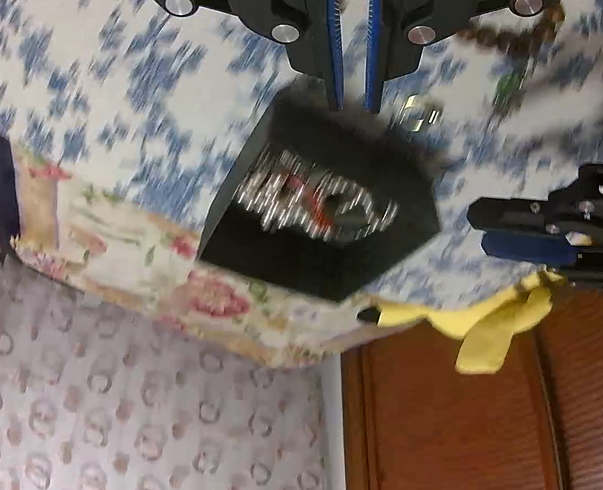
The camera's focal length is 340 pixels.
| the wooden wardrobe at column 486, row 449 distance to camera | 74.0 centimetres. |
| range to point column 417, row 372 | 109.4 centimetres. |
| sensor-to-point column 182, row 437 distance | 163.6 centimetres. |
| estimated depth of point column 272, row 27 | 7.0 centimetres. |
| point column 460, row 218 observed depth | 28.4 centimetres. |
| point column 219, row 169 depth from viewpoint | 24.8 centimetres. |
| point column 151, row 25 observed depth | 15.7 centimetres. |
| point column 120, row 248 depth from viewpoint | 89.6 centimetres. |
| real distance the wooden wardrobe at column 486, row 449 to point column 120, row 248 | 116.6 centimetres. |
